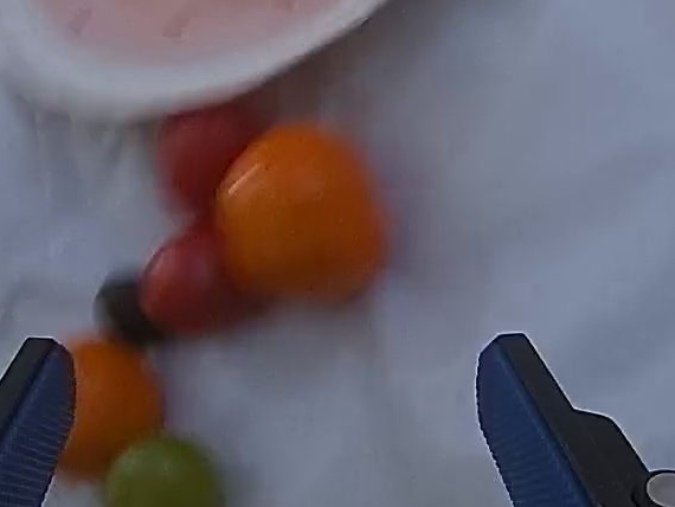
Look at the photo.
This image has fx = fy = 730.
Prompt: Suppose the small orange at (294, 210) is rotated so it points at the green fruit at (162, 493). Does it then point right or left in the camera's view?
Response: left

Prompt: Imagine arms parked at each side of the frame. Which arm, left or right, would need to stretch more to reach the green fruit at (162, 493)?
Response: right

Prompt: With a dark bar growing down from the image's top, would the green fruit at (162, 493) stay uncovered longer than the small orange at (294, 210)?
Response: yes

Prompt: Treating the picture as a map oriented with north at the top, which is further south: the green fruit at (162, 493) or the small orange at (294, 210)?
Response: the green fruit

